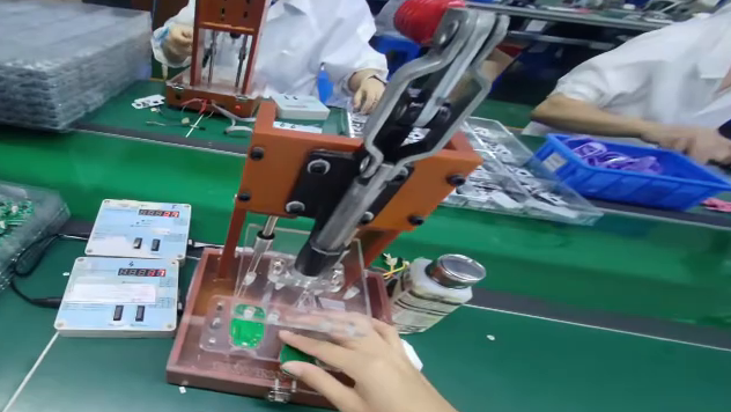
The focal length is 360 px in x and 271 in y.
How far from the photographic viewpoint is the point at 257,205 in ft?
0.778

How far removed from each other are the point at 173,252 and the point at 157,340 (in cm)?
13.6

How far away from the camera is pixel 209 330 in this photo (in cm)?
26.9

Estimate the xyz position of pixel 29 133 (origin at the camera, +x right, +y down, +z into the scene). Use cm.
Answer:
(-63.0, -21.8, 57.5)

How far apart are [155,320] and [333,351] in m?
0.178

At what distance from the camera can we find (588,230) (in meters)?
0.870

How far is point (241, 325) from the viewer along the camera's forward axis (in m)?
0.269

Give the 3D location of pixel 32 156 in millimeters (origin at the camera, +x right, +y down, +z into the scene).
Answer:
(-660, -167, 601)

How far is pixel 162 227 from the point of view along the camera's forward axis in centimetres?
39.7

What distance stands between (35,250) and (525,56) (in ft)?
19.172

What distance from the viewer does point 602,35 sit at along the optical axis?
4.730m

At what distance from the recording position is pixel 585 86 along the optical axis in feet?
4.094

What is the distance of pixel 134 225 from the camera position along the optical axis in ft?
1.261

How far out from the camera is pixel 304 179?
23.1 cm

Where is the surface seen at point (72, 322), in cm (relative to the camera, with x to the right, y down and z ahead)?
(-25.7, 13.6, 25.0)
